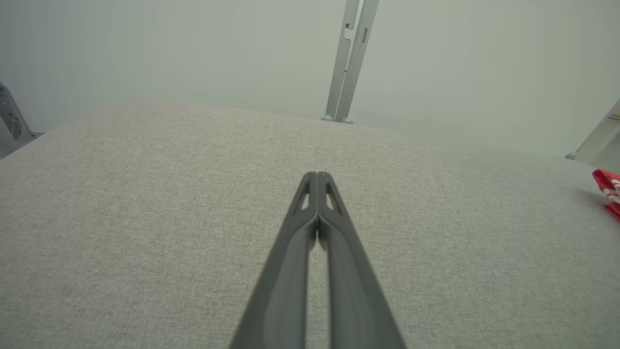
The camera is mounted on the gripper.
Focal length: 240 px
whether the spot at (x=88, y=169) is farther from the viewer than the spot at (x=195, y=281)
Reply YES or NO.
YES
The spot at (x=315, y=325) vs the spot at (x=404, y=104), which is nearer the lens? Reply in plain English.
That's the spot at (x=315, y=325).
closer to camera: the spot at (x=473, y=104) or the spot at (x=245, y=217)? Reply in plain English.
The spot at (x=245, y=217), it seems.
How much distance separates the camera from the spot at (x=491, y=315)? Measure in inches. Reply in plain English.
The depth is 7.2 inches.
